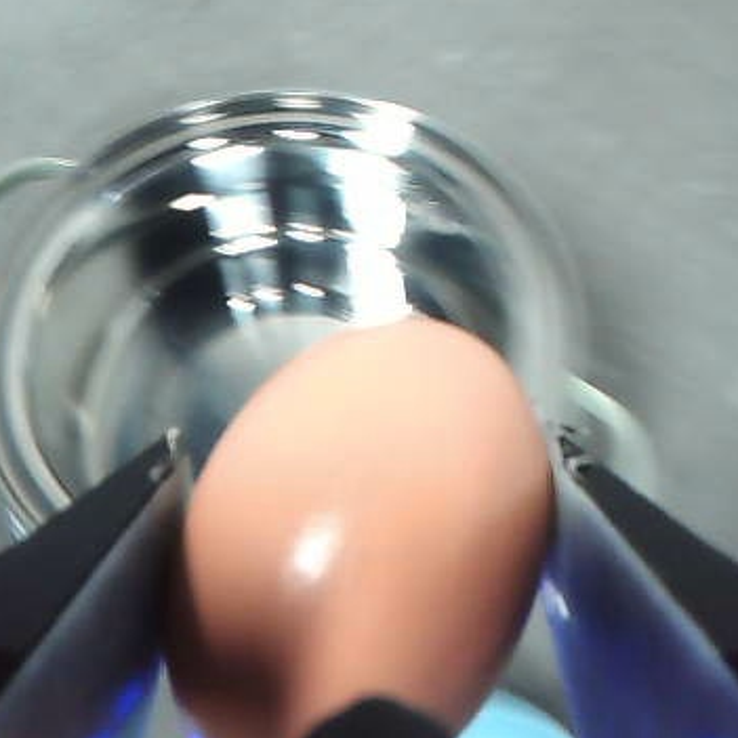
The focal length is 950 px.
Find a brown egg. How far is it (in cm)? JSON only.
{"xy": [366, 537], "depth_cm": 9.7}
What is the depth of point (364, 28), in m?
0.64
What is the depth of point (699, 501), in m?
0.47
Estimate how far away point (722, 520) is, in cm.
46.8
